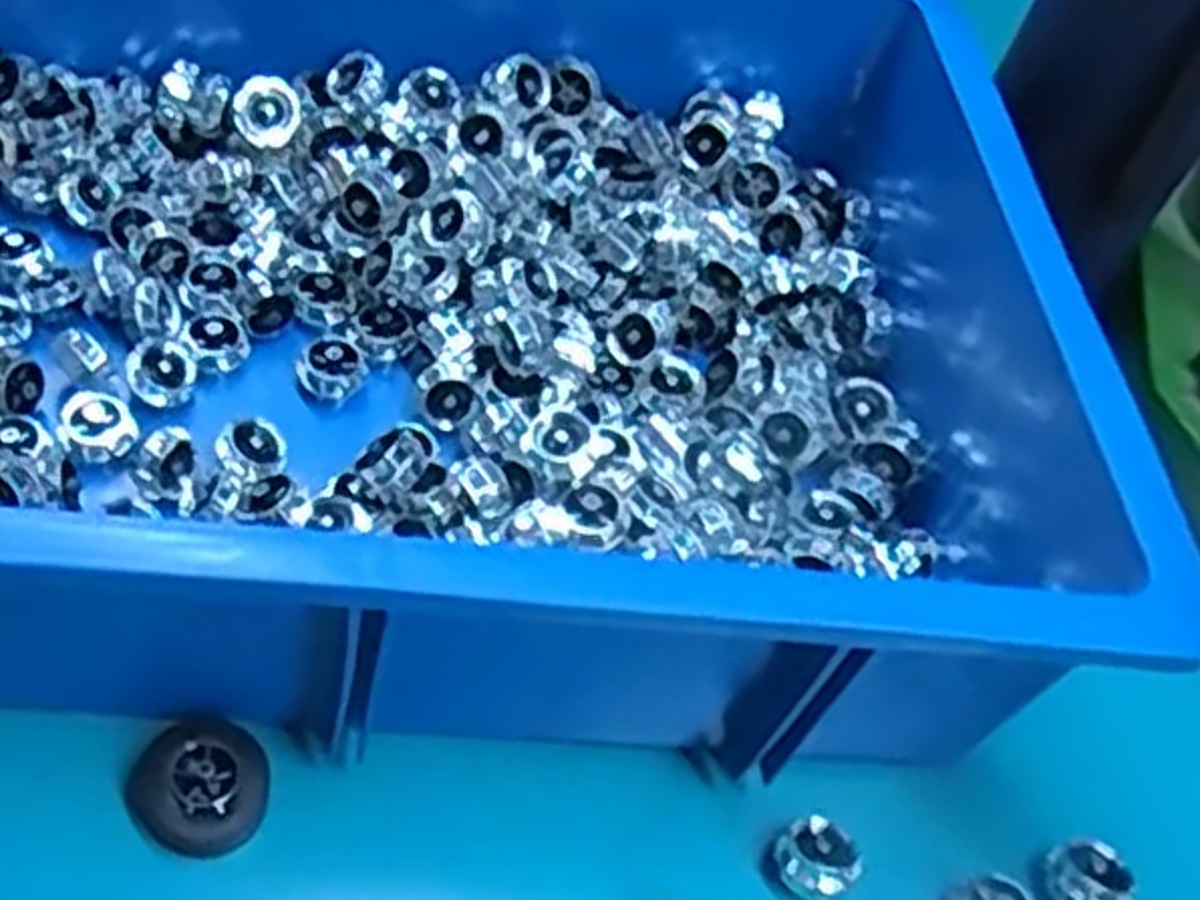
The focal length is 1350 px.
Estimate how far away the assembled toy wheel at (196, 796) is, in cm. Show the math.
Edge pixels: (122, 788), (270, 788)
Real span ≈ 4.4 cm
Span in pixels = 270 - 122 = 148 px
Distance from the camera = focal length × real span / span in pixels = 1350 × 4.4 / 148 = 40.1 cm
